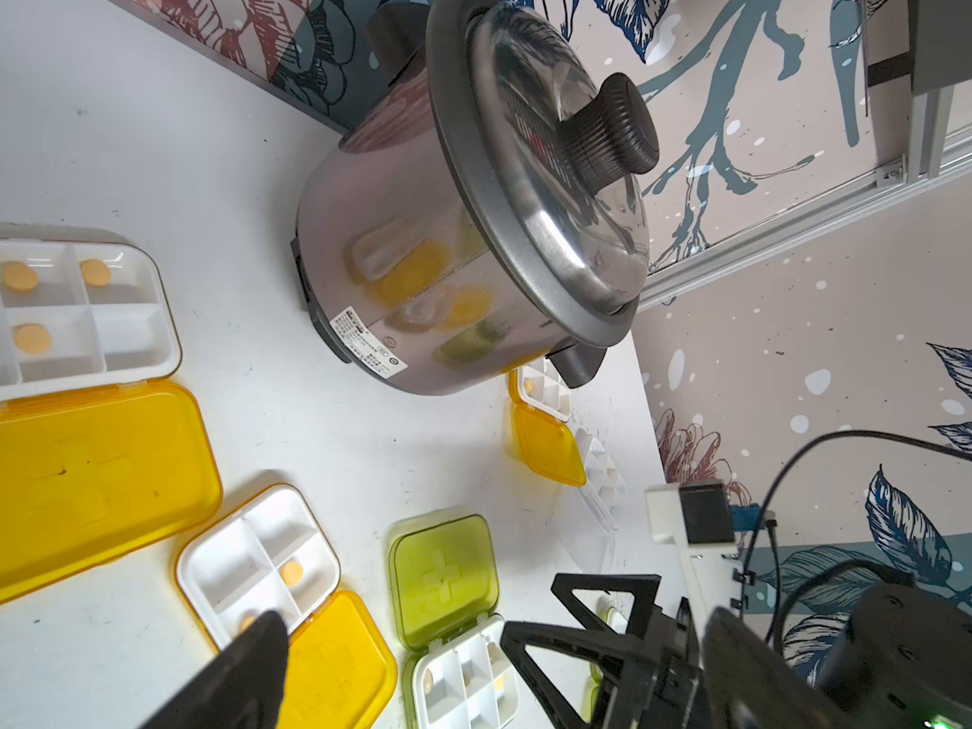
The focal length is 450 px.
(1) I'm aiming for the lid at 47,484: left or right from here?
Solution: left
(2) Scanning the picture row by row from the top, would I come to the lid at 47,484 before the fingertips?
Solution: yes
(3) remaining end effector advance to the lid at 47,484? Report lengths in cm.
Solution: 9.0 cm
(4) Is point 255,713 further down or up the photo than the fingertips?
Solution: down
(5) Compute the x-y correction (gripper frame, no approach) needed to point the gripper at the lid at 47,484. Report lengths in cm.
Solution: 19.1 cm to the left / 3.9 cm down
